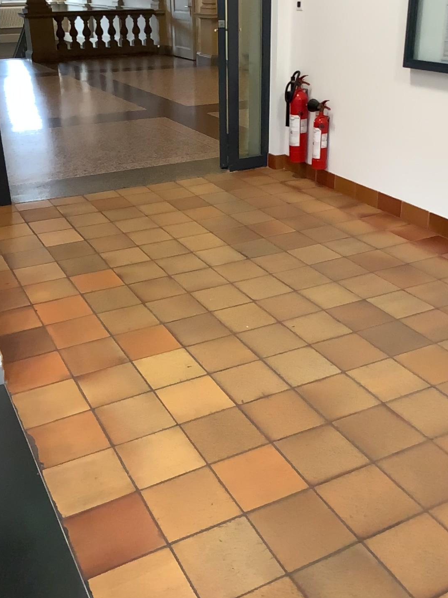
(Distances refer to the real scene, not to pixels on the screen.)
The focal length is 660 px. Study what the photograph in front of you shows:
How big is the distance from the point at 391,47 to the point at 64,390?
9.90ft

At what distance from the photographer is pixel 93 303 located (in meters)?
3.33

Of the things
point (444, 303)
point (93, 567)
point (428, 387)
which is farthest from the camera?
point (444, 303)

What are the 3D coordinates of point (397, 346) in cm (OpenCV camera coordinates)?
(77, 21, 295)

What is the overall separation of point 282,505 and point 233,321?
121cm

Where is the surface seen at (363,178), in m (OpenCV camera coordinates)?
(1.01, -0.87, 4.75)

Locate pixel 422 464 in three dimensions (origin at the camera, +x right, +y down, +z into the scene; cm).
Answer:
(66, 55, 224)

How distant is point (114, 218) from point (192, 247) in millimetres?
722

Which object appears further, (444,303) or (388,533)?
(444,303)

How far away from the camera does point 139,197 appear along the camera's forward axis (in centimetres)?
483

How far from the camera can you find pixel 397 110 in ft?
14.0

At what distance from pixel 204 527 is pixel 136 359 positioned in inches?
39.6

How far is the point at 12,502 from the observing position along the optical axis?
210 cm

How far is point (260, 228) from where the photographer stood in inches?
169

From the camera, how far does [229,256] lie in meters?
3.88

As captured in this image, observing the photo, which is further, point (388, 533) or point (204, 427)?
point (204, 427)

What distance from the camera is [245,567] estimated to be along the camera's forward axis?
73.6 inches

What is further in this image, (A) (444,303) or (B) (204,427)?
(A) (444,303)

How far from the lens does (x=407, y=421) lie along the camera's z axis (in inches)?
96.8

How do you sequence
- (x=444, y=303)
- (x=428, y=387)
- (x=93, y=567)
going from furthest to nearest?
(x=444, y=303) → (x=428, y=387) → (x=93, y=567)

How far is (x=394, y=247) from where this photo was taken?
13.1 feet

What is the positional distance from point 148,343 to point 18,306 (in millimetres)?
782

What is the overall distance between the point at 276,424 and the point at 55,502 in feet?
2.68
